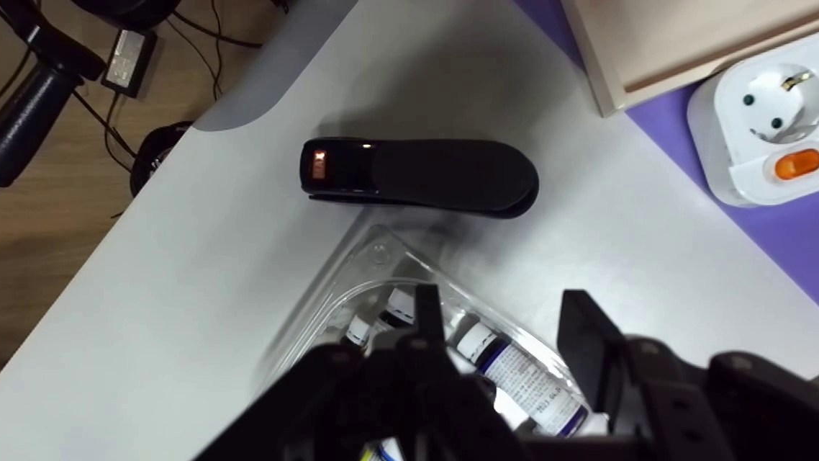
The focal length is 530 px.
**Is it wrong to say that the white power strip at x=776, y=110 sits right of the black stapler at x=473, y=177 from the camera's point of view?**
no

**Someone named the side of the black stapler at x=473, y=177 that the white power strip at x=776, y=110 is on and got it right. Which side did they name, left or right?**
right

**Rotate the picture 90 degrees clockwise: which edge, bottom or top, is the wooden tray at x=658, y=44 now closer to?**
bottom

